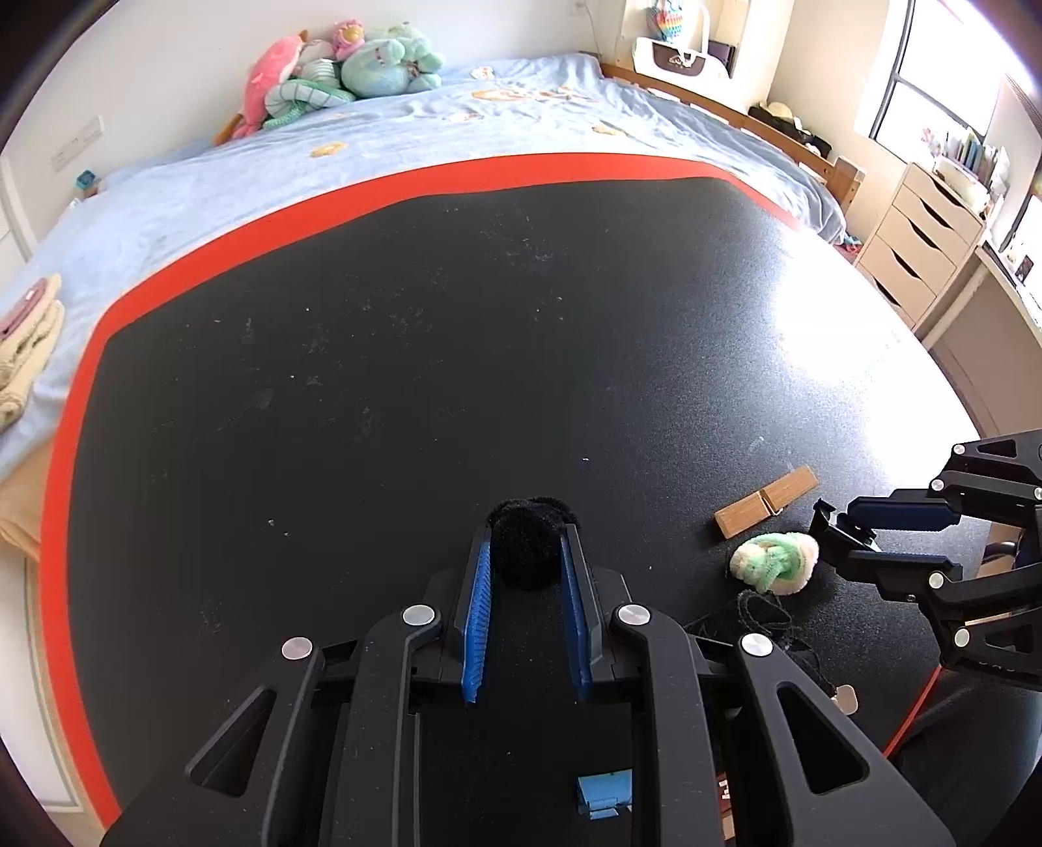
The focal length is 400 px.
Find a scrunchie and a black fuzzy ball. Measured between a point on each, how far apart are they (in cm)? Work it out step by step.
Scrunchie: pixel (775, 561), depth ≈ 12.2 cm
Black fuzzy ball: pixel (526, 545), depth ≈ 11.5 cm
Gap across the image ≈ 9.3 cm
Depth gap = 12.2 − 11.5 = 0.7 cm
Total distance = √(gap across the image² + depth gap²) = √(9.3² + 0.7²) = 9.3 cm
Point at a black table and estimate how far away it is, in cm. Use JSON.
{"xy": [391, 359], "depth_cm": 17.7}
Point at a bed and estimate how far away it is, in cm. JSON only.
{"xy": [391, 150], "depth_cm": 47.3}
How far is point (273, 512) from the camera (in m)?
0.14
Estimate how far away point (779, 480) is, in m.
0.15
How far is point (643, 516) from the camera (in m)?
0.15
